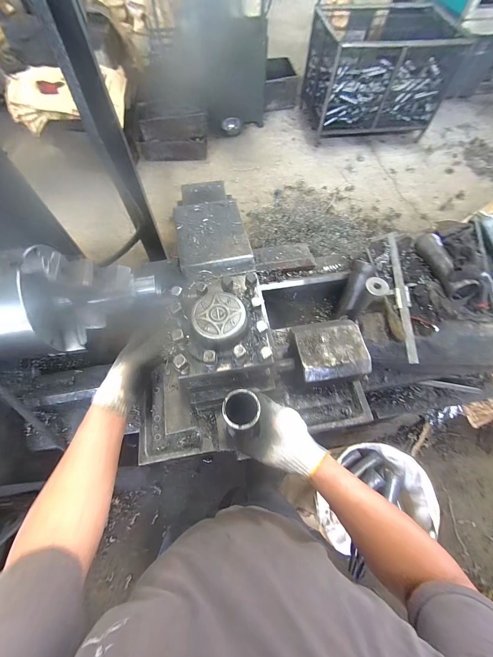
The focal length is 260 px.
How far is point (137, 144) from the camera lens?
2.149m

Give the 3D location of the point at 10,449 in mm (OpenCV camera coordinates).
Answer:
(-497, 255, 546)

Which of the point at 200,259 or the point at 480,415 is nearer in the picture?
the point at 200,259

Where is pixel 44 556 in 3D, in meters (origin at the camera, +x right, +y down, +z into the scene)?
(-0.215, 0.242, 0.276)

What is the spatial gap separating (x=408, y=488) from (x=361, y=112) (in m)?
2.706

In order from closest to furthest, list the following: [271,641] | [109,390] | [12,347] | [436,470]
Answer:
1. [271,641]
2. [109,390]
3. [12,347]
4. [436,470]

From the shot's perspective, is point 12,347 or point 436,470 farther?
point 436,470

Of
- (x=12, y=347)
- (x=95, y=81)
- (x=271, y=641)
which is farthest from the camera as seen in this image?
(x=95, y=81)

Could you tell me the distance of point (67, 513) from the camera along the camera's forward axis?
31.9cm

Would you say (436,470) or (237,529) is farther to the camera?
(436,470)

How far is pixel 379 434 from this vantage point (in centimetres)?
131.4

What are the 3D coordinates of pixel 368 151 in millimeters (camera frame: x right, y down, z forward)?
(1082, -1569, 2294)

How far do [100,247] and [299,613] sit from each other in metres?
2.491

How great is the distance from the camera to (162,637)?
20.4 centimetres

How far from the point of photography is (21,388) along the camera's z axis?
57.9cm

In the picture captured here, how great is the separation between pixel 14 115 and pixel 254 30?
69.25 inches

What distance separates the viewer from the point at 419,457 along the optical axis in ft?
4.225

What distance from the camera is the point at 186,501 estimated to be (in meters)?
1.221

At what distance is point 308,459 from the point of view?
37.3 cm

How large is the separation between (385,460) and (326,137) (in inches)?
99.75

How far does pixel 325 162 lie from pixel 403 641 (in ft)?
8.723

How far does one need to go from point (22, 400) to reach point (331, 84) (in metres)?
2.749

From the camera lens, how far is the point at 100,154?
711mm
